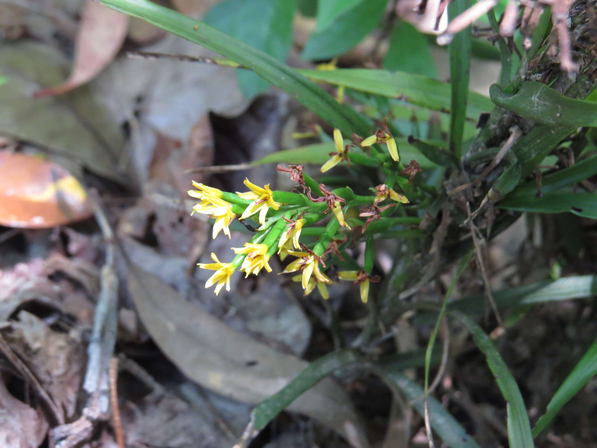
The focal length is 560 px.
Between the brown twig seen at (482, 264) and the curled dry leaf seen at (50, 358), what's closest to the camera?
brown twig
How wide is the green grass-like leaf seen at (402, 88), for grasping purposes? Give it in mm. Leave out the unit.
13
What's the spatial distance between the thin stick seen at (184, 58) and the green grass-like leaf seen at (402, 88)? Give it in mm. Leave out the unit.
101
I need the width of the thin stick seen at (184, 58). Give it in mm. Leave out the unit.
3
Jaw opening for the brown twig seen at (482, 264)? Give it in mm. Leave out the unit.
2
